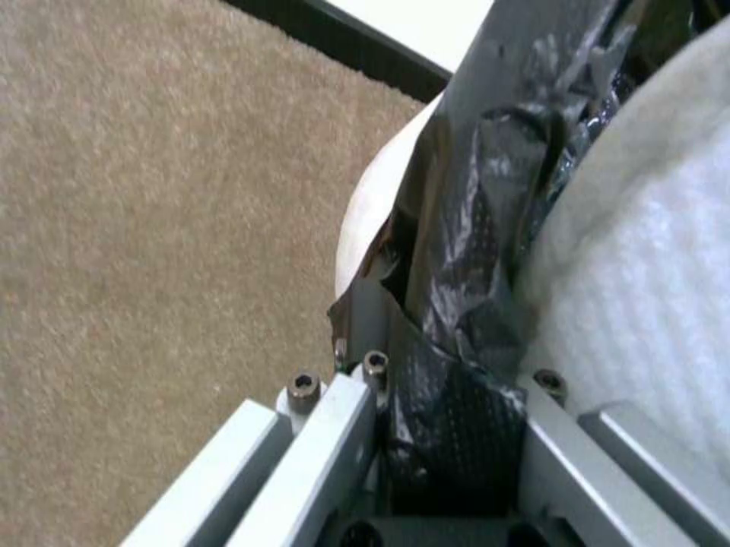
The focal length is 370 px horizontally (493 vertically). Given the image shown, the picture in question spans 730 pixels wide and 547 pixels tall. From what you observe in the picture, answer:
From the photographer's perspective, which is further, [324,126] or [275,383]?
[324,126]

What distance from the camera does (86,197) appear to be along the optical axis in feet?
1.07

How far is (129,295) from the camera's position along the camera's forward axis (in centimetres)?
33.3

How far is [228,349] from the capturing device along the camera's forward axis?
363 millimetres

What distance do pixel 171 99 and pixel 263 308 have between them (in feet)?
0.59

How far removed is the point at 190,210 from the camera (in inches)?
14.26

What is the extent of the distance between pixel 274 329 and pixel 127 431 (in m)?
0.14

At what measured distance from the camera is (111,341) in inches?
12.73

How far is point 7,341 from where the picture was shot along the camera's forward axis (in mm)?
293

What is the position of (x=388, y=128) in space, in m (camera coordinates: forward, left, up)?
(0.471, -0.030, 0.138)

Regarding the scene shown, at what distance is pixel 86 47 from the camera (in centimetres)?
34.2

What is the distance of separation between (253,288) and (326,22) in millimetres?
236

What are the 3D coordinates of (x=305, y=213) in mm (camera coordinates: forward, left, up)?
(412, 66, 50)

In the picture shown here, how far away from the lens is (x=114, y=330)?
325 mm

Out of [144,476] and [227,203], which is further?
[227,203]

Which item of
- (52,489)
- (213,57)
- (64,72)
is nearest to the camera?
(52,489)

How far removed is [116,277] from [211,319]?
0.277ft

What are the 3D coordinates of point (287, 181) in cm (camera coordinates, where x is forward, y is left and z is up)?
(40.7, 8.5, 7.5)

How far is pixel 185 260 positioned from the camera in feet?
1.17

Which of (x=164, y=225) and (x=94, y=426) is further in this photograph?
(x=164, y=225)

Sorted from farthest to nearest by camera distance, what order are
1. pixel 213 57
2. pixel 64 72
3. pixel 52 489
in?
pixel 213 57 → pixel 64 72 → pixel 52 489

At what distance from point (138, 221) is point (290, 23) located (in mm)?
228

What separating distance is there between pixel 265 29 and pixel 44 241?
267 millimetres
